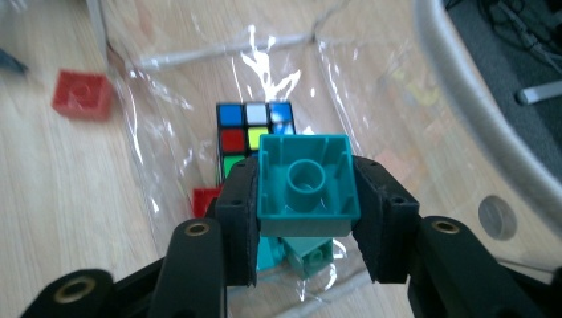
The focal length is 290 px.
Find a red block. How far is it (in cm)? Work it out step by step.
Pixel: (85, 89)
Opposite edges: (79, 118), (84, 74)
Apparent size = √((84 − 79)² + (118 − 74)²) = 44 px
Actual size ≈ 3.4 cm
Distance from the camera = focal length × actual size ÷ apparent size = 290 × 3.4 ÷ 44 = 22.4 cm
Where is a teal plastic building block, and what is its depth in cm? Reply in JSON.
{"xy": [306, 192], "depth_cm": 9.1}
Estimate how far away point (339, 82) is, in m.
0.302
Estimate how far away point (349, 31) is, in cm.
32.6
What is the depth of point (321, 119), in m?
0.284
